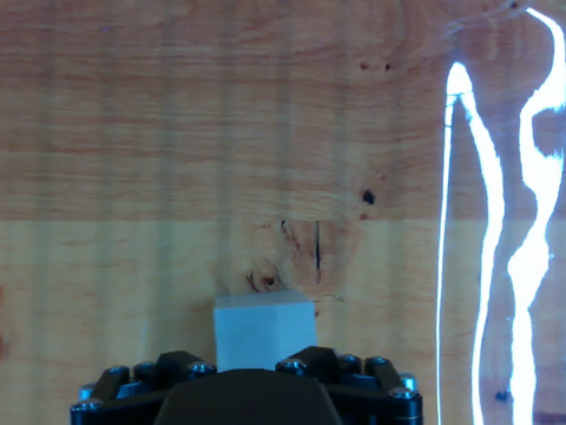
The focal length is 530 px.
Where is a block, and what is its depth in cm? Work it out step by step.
Location: (264, 322)
Edge pixels: (216, 334), (315, 327)
Size in the image = √((315 - 216)² + (334 - 327)²) = 99 px
Physical size ≈ 5.7 cm
Distance from the camera = focal length × physical size / size in the image = 530 × 5.7 / 99 = 30.5 cm
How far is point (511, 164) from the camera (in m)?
0.382
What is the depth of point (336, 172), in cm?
37.3
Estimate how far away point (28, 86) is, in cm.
35.9
